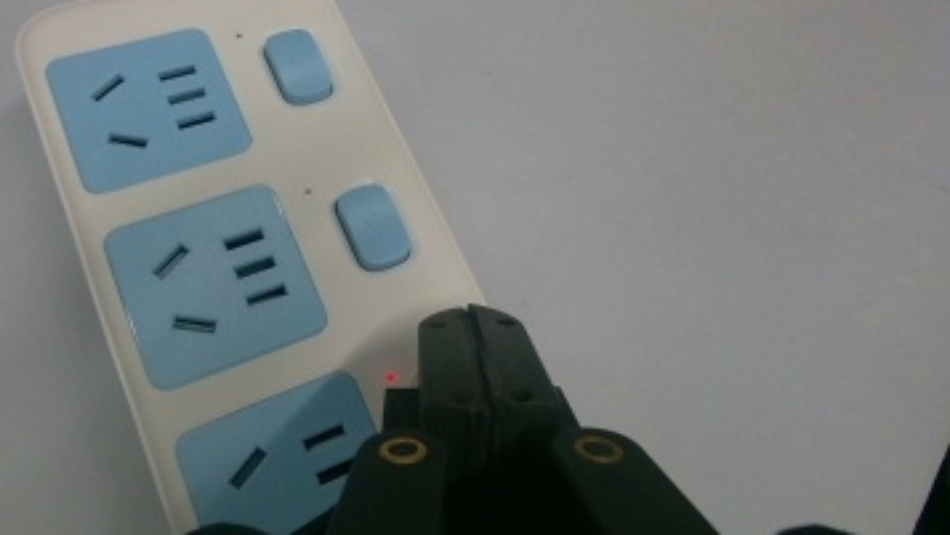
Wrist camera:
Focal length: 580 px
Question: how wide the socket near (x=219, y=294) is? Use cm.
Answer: 3 centimeters

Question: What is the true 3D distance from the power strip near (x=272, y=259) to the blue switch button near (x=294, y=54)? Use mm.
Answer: 50 millimeters

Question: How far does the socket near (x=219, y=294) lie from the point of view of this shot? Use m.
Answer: 0.11 meters

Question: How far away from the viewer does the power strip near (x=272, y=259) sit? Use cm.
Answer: 12 centimeters

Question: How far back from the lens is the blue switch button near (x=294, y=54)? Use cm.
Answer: 13 centimeters

